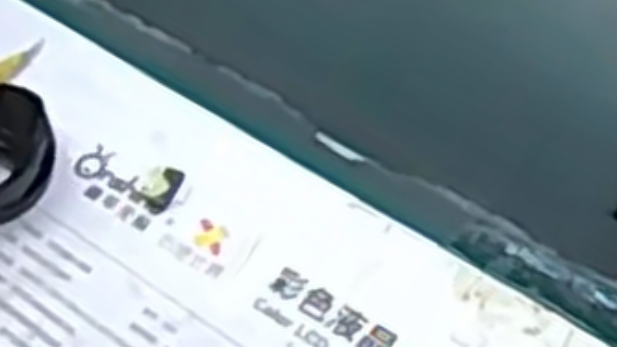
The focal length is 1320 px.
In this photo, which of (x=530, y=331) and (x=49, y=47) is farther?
(x=49, y=47)

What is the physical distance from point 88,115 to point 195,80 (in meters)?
0.053

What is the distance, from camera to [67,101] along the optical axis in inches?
24.73

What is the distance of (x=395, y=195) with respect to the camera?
0.571 metres

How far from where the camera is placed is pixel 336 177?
58.2 centimetres

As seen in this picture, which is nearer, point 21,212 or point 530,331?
point 530,331

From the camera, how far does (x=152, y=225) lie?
577mm

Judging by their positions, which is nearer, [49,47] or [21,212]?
[21,212]

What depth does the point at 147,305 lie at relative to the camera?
21.76 inches

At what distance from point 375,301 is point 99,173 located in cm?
14.6

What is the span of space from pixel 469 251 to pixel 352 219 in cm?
5.2

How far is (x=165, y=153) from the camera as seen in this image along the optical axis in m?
0.601

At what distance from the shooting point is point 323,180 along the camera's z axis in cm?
58.3

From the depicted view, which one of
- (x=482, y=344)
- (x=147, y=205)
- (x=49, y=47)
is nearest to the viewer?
(x=482, y=344)

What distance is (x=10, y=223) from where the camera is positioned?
23.07 inches

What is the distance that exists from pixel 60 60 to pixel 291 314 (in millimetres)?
189

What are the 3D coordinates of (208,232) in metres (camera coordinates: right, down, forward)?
(-0.043, 0.026, 0.571)

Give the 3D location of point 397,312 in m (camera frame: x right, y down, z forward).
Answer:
(0.036, 0.056, 0.540)

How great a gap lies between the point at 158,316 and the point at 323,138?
4.36 inches

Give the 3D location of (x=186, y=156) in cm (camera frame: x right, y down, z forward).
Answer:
(-5.5, -0.8, 59.9)

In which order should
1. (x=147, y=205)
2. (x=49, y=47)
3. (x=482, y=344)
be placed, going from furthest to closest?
1. (x=49, y=47)
2. (x=147, y=205)
3. (x=482, y=344)

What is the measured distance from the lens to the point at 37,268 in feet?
1.870

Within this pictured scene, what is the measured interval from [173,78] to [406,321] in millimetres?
172
